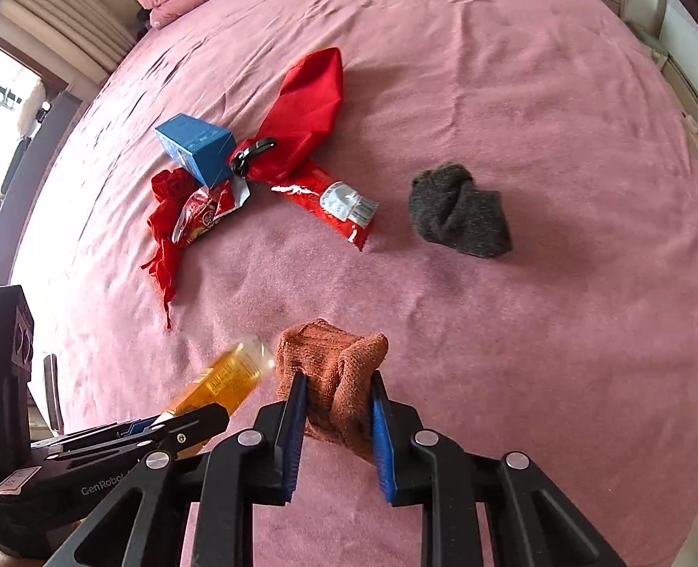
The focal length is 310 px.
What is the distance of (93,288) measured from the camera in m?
0.355

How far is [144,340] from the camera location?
11.27 inches

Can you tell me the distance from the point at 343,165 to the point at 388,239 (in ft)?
0.285

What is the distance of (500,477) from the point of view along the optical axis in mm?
59

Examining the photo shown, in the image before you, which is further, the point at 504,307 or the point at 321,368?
the point at 504,307

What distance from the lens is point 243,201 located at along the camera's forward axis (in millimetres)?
275

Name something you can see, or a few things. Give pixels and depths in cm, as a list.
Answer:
- red cloth strip (163, 249): 27.9 cm
- blue box (196, 145): 25.0 cm
- orange sock (337, 368): 11.5 cm
- black clip (241, 161): 23.0 cm
- long red wrapper (332, 205): 22.7 cm
- dark grey sock (459, 212): 17.2 cm

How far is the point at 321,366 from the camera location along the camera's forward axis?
0.118 m

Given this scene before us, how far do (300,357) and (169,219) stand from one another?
0.865ft

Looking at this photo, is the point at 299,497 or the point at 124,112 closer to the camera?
the point at 299,497

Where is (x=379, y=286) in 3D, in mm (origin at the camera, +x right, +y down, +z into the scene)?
(22, 2, 219)

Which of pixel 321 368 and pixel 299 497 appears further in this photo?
pixel 299 497

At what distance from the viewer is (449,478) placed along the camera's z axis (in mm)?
58

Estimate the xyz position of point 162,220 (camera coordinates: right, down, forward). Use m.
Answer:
(-0.203, -0.073, 0.284)

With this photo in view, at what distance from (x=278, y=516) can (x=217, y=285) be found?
0.702 ft

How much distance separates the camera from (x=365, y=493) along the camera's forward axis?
0.178 metres

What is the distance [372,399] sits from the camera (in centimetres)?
10.5

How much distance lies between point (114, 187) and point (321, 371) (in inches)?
22.05
